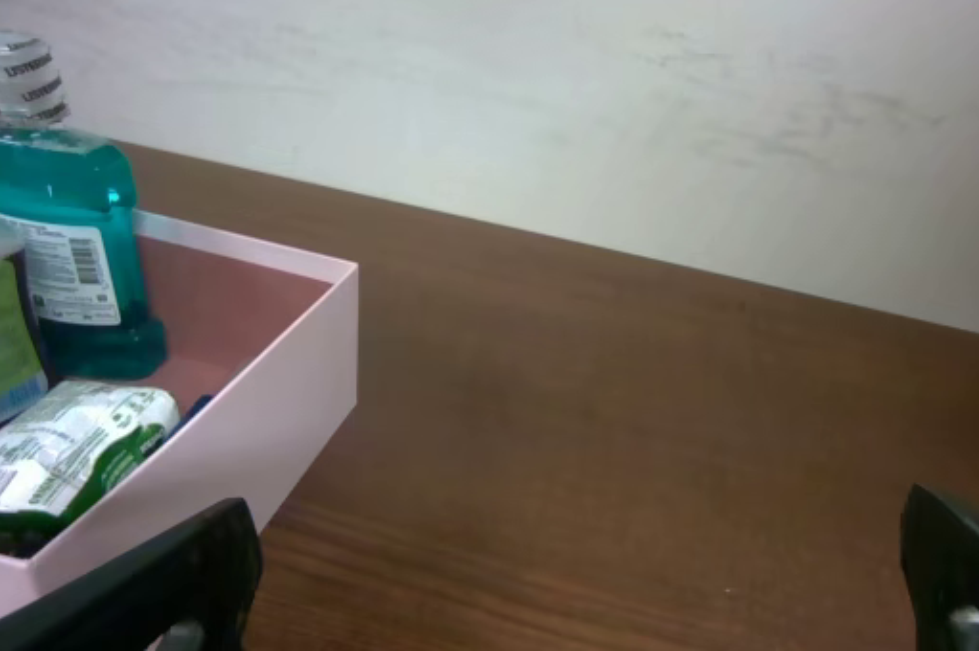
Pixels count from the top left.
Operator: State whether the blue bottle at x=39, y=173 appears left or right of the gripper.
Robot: left
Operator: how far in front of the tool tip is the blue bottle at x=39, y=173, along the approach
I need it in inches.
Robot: ~8.1 inches
